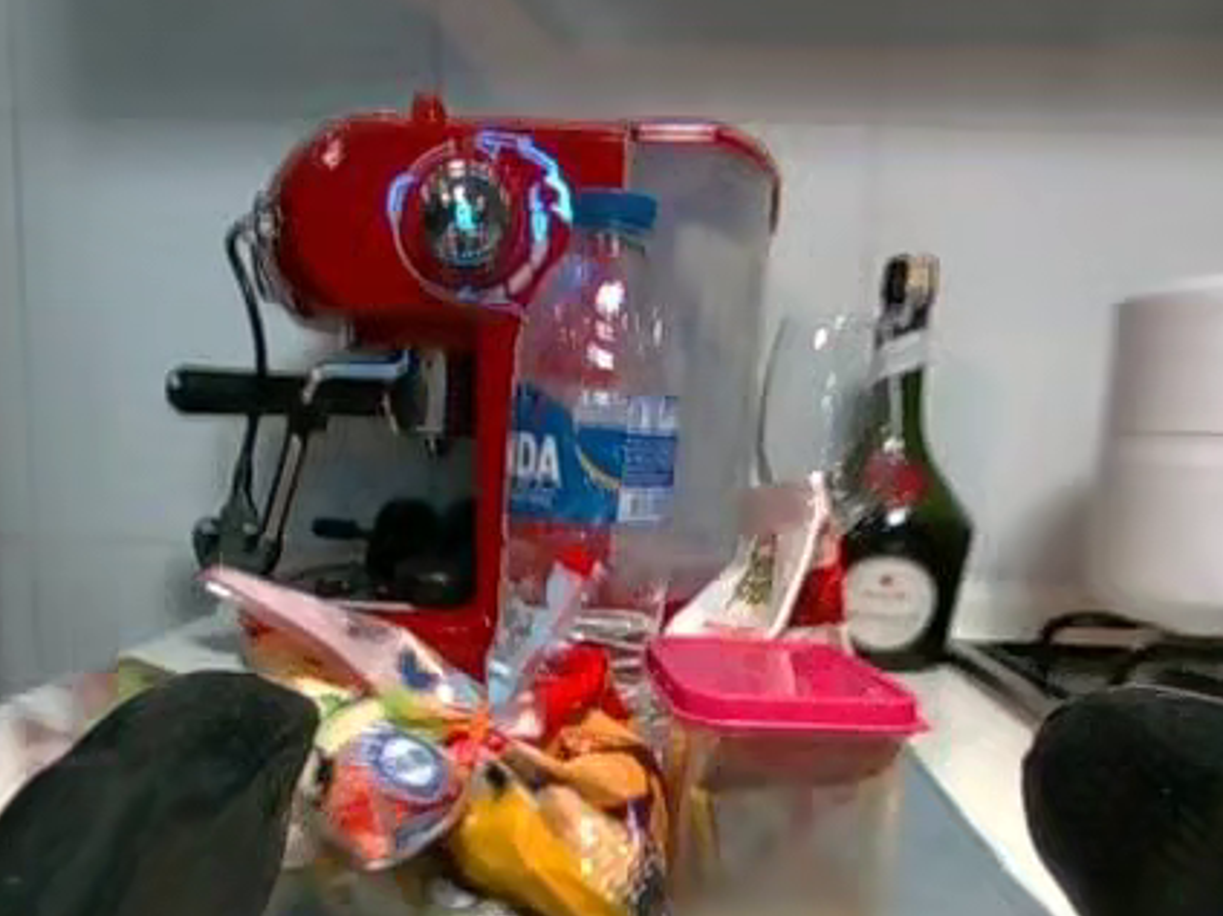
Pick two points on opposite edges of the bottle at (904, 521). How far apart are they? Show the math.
Actual span ≈ 24.3 cm
Edges: (891, 258), (912, 668)
Apparent span = √((912 − 891)² + (668 − 258)²) = 411 px
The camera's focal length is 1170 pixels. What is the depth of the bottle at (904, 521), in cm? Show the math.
Distance = focal length × actual span / apparent span = 1170 × 24.3 / 411 = 69.2 cm
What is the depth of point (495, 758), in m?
0.301
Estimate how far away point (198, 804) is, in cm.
7.7
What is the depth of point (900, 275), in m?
0.685
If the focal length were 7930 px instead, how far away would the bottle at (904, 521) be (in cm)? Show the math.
Distance = focal length × actual span / apparent span = 7930 × 24.3 / 411 = 468.9 cm
